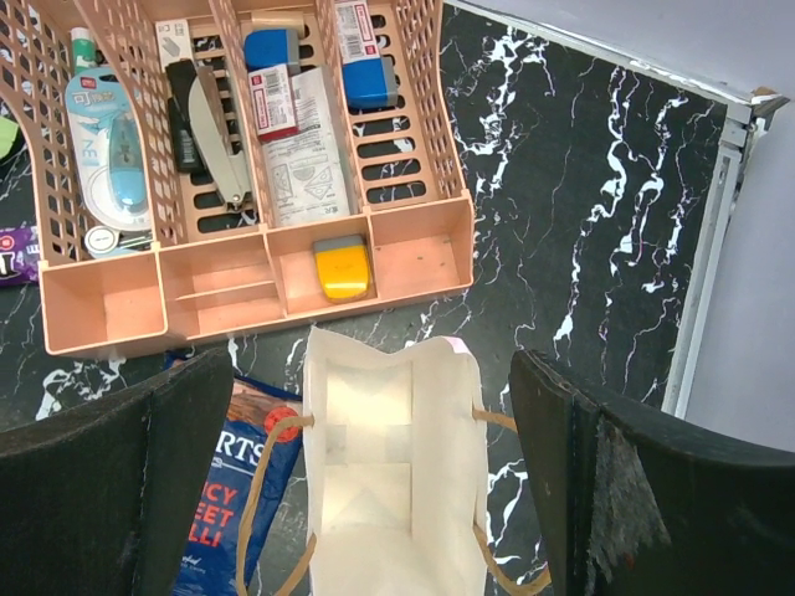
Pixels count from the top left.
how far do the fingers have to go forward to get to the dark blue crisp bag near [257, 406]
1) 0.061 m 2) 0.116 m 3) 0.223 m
2
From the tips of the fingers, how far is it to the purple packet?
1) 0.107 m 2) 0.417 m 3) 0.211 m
2
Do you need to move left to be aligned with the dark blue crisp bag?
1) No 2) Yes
2
